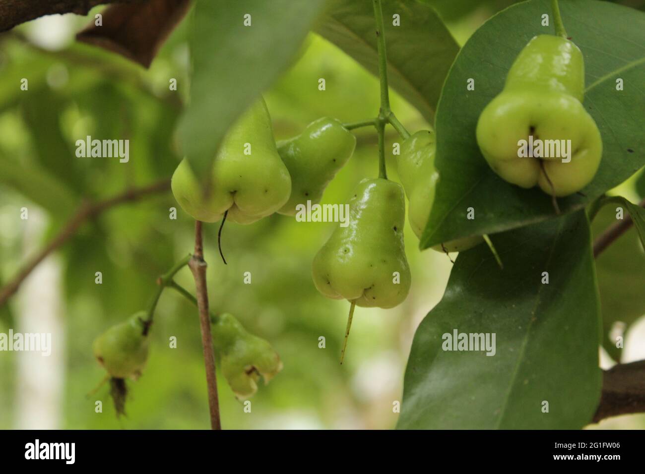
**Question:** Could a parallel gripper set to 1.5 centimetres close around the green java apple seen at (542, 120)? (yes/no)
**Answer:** no

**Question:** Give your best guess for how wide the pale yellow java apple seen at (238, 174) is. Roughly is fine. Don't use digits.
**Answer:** four centimetres

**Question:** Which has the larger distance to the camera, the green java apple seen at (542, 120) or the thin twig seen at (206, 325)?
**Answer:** the thin twig

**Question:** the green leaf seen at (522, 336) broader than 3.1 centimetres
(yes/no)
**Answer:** yes

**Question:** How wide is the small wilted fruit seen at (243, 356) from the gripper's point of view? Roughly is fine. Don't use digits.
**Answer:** two centimetres

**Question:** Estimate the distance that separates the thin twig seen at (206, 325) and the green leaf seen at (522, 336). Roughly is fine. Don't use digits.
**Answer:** twelve centimetres

